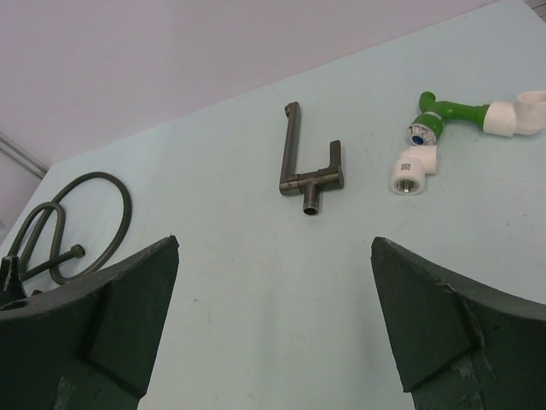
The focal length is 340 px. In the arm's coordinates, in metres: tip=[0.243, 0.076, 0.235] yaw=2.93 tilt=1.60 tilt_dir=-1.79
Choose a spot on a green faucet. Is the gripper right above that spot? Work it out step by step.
Green faucet: pixel (425, 130)
Where the gripper would land: (377, 370)
Offset right in the picture ~ 0.114 m
Offset up in the picture ~ 0.251 m
Picture right, in the arm's axes = (cos(yaw), sin(yaw)) = (cos(2.93), sin(2.93)) = (-0.978, 0.210)
Picture up, in the arm's axes = (-sin(yaw), cos(yaw)) = (-0.210, -0.978)
Move = offset right * picture right + offset up * picture up = 0.114 * (-0.978, 0.210) + 0.251 * (-0.210, -0.978) = (-0.164, -0.222) m
Goal = tip + move = (0.243, 0.076) + (-0.164, -0.222) = (0.079, -0.146) m
Distance to move = sqrt((-0.164)**2 + (-0.222)**2) = 0.276 m
Lined up (within 0.02 m)? 0.276 >= 0.02, so no
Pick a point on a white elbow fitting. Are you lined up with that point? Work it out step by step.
White elbow fitting: pixel (415, 162)
Where the gripper would land: (377, 370)
Offset right in the picture ~ 0.090 m
Offset up in the picture ~ 0.201 m
Picture right, in the arm's axes = (cos(yaw), sin(yaw)) = (cos(2.93), sin(2.93)) = (-0.978, 0.210)
Picture up, in the arm's axes = (-sin(yaw), cos(yaw)) = (-0.210, -0.978)
Move = offset right * picture right + offset up * picture up = 0.090 * (-0.978, 0.210) + 0.201 * (-0.210, -0.978) = (-0.130, -0.178) m
Goal = tip + move = (0.243, 0.076) + (-0.130, -0.178) = (0.113, -0.102) m
Distance to move = sqrt((-0.130)**2 + (-0.178)**2) = 0.220 m
Lined up (within 0.02 m)? 0.220 >= 0.02, so no
